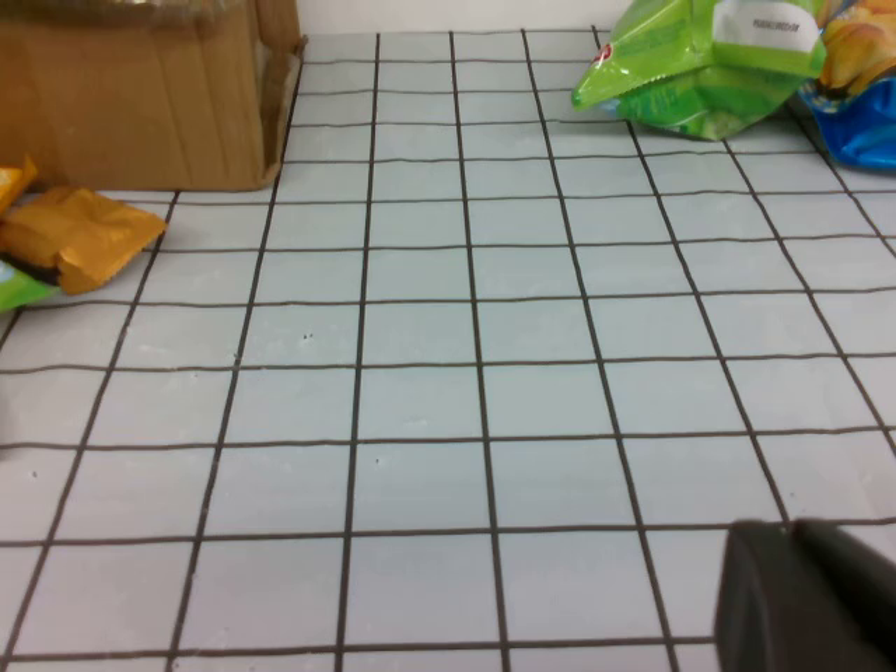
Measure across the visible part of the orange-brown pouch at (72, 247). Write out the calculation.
Real size ≈ 4.6 cm
Opposite edges: (58, 285), (94, 192)
Size in the image = √((94 − 58)² + (285 − 192)²) = 100 px
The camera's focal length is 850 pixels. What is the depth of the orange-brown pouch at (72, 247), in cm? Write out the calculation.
Distance = focal length × real size ÷ size in the image = 850 × 4.6 ÷ 100 = 39.1 cm
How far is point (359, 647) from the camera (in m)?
0.26
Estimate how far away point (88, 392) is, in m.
0.34
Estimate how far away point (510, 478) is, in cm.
31.1
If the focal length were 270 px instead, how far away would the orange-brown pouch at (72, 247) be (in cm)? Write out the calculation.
Distance = focal length × real size ÷ size in the image = 270 × 4.6 ÷ 100 = 12.4 cm
